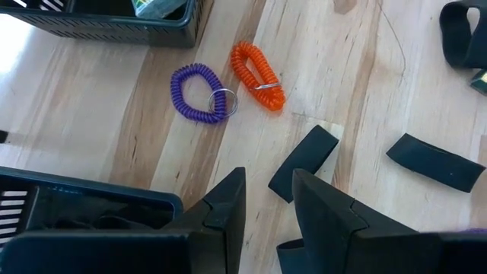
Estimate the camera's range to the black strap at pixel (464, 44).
17.6 cm.
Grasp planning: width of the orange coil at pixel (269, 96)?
About 2.4 cm, judging by the image.
